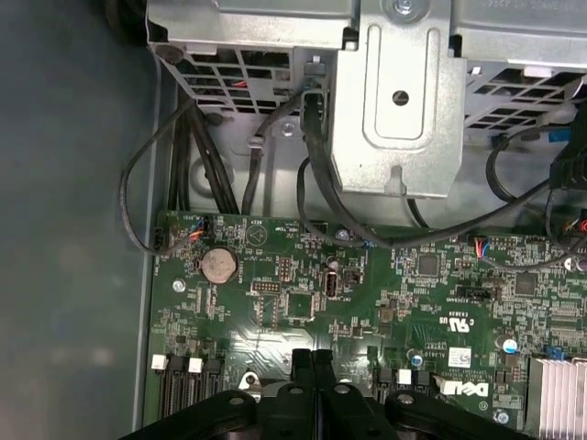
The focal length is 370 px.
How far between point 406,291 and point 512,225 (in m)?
0.080

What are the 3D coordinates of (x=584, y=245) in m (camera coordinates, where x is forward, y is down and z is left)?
(0.208, 0.012, -0.169)

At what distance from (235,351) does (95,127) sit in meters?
0.141

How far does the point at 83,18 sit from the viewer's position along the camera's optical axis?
0.136 meters

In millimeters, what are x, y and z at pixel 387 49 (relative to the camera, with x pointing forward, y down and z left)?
(133, -64, -35)

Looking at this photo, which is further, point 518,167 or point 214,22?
point 518,167

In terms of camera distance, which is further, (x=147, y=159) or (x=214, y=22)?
(x=147, y=159)

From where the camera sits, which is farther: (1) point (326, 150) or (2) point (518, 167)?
(2) point (518, 167)

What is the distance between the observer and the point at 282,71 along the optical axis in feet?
0.522

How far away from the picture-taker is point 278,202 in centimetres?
22.9

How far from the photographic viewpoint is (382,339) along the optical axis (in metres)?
0.213

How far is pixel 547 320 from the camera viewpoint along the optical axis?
0.212 meters

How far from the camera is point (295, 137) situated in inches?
9.03

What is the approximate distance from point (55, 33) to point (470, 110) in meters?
0.187

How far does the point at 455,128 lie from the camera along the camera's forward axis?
5.24 inches

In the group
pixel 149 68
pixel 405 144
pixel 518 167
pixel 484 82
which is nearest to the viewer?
pixel 405 144

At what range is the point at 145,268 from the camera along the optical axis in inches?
8.23

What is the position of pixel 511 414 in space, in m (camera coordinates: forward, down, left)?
(0.212, 0.112, -0.130)

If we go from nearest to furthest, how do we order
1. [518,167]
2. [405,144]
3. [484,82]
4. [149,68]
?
[405,144]
[484,82]
[149,68]
[518,167]

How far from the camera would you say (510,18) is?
13.4 centimetres

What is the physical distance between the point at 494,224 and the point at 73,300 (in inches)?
8.96

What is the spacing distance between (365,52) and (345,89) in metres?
0.016

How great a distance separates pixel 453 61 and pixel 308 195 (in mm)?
115
